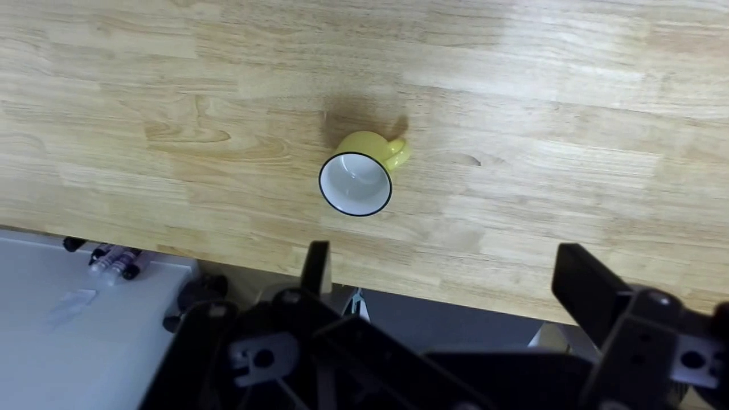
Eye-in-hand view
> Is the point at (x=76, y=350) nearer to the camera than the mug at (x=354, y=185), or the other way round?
mug at (x=354, y=185)
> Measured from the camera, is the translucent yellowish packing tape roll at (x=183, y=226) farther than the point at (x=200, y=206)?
not visible
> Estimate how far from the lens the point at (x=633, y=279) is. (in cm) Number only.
64.3
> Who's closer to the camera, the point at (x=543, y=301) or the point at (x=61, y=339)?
point at (x=543, y=301)
